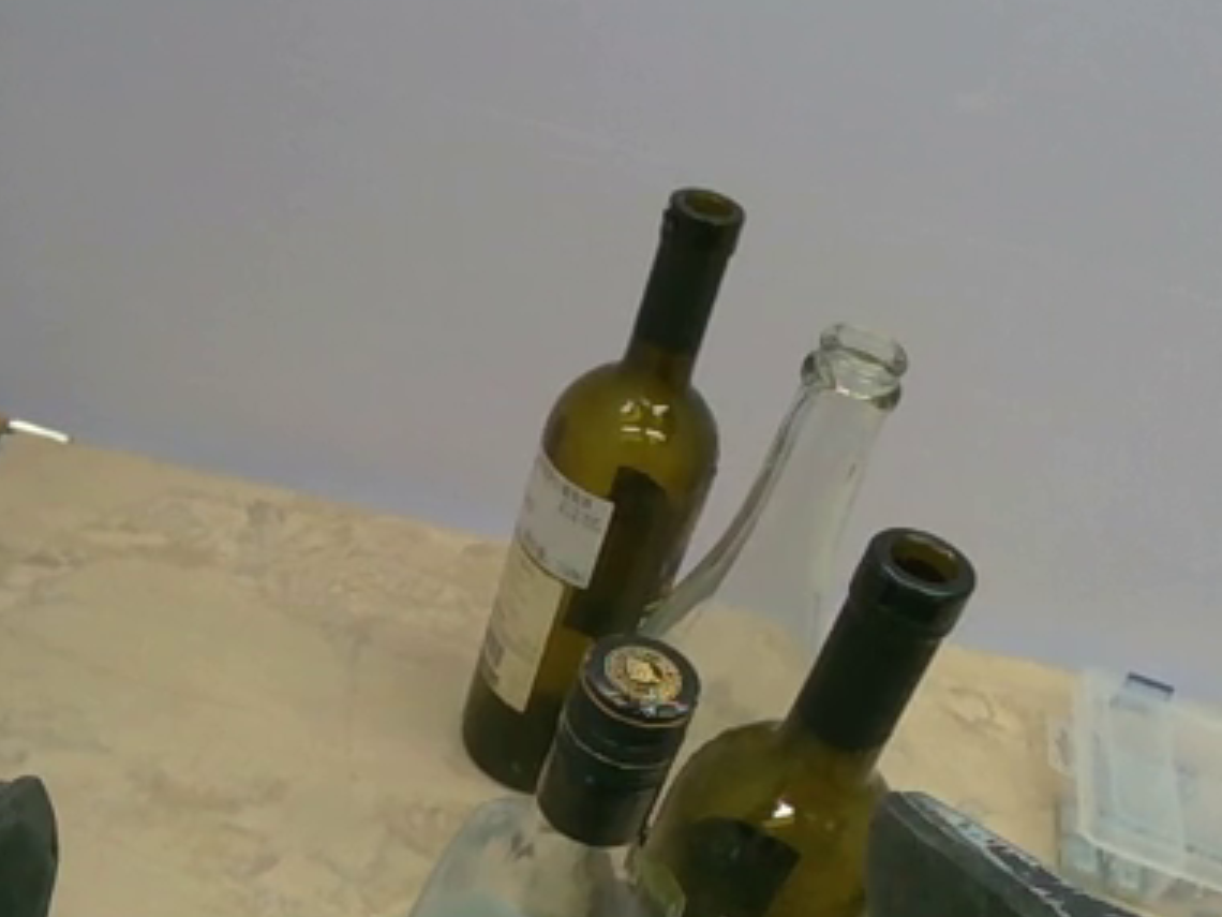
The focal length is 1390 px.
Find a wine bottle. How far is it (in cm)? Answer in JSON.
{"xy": [625, 452], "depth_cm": 56.0}
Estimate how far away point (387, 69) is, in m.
0.68
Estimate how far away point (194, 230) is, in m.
0.74
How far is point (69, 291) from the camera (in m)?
0.76
